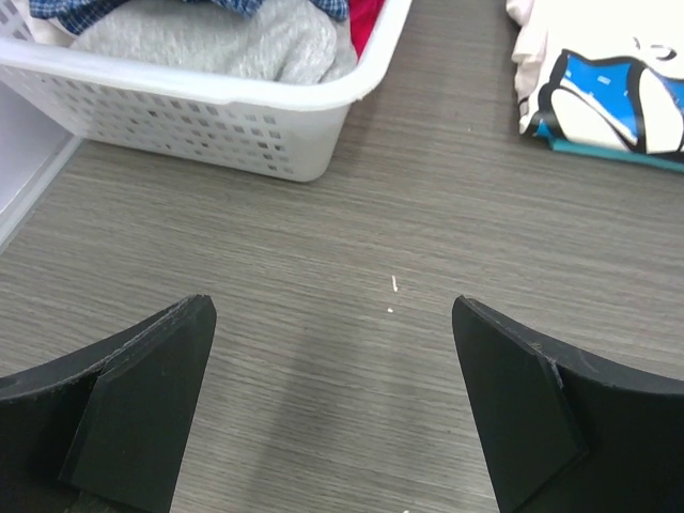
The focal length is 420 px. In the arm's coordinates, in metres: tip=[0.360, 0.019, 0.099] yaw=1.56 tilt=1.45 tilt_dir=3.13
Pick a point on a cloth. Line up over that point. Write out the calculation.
Cloth: pixel (291, 43)
Spot straight below the gripper: (336, 381)
Gap right in the picture: about -0.024 m
Gap up in the picture: about 0.154 m
Picture right, in the arm's axes = (cos(yaw), sin(yaw)) = (cos(1.56), sin(1.56)) = (0.011, 1.000)
Picture up, in the arm's axes = (-sin(yaw), cos(yaw)) = (-1.000, 0.011)
Move = gap right * picture right + gap up * picture up = -0.024 * (0.011, 1.000) + 0.154 * (-1.000, 0.011) = (-0.154, -0.022) m
Goal = tip + move = (0.360, 0.019) + (-0.154, -0.022) = (0.206, -0.003) m
Distance to move = sqrt((-0.154)^2 + (-0.022)^2) = 0.156 m
Already lined up (within 0.02 m)? 0.156 >= 0.02, so no
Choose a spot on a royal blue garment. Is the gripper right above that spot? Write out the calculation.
Royal blue garment: pixel (77, 15)
Spot straight below the gripper: (336, 381)
Gap right in the picture: about -0.134 m
Gap up in the picture: about 0.159 m
Picture right, in the arm's axes = (cos(yaw), sin(yaw)) = (cos(1.56), sin(1.56)) = (0.011, 1.000)
Picture up, in the arm's axes = (-sin(yaw), cos(yaw)) = (-1.000, 0.011)
Move = gap right * picture right + gap up * picture up = -0.134 * (0.011, 1.000) + 0.159 * (-1.000, 0.011) = (-0.160, -0.132) m
Goal = tip + move = (0.360, 0.019) + (-0.160, -0.132) = (0.200, -0.113) m
Distance to move = sqrt((-0.160)^2 + (-0.132)^2) = 0.207 m
Lined up (within 0.02 m)? 0.207 >= 0.02, so no
